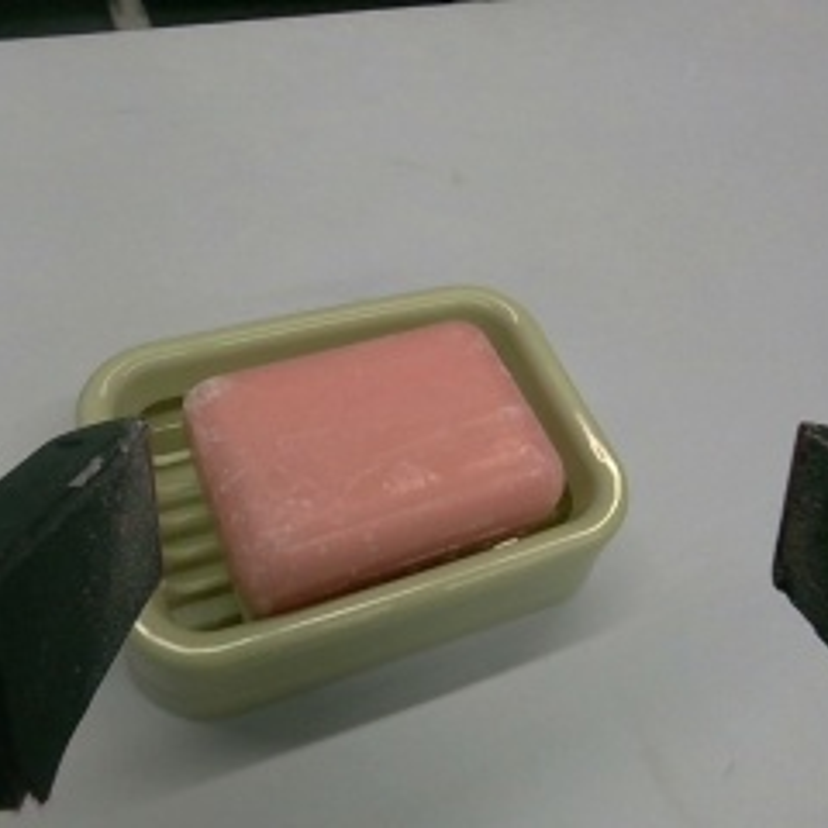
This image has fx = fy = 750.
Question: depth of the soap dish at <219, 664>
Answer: about 0.148 m

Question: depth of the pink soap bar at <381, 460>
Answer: about 0.161 m

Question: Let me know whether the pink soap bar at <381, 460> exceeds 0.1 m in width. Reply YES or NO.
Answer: NO

